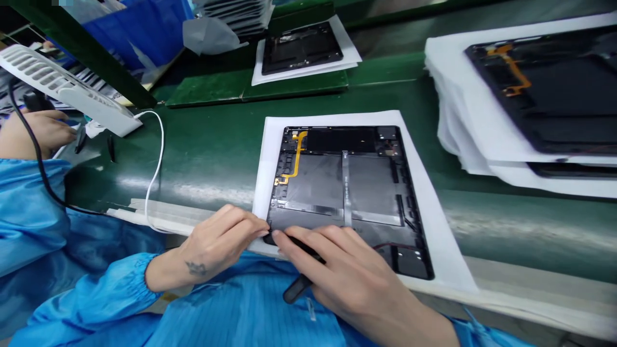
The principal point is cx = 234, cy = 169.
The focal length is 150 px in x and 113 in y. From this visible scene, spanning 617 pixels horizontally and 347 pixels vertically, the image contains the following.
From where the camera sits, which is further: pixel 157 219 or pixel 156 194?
pixel 156 194

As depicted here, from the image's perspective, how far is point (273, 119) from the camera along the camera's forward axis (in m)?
0.277

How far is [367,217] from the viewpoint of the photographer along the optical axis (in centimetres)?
17.6

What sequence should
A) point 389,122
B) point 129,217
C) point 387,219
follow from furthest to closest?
point 129,217 → point 389,122 → point 387,219

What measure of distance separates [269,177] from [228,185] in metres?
0.067

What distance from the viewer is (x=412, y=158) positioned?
0.192 metres

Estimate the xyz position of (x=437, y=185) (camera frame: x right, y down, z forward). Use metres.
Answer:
(0.231, 0.024, 0.174)

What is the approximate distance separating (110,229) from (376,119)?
2.446ft

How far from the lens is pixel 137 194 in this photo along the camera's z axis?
0.953ft

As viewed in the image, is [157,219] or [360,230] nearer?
[360,230]

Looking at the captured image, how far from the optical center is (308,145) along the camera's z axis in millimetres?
240

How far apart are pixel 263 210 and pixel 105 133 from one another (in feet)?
1.665

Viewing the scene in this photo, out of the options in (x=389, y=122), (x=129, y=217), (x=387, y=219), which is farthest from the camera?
(x=129, y=217)

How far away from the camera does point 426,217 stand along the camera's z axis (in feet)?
0.528

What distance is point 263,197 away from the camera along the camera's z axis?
21.5 cm

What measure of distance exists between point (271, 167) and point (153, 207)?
8.60 inches

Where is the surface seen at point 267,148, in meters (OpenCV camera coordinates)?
(0.051, -0.048, 0.253)

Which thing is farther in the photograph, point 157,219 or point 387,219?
point 157,219

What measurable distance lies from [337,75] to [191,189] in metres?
0.385

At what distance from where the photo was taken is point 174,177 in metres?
0.284

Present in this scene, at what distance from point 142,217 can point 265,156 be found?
0.795ft

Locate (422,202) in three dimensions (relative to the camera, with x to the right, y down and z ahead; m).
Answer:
(0.205, 0.047, 0.168)

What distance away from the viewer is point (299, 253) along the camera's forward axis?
0.140 metres
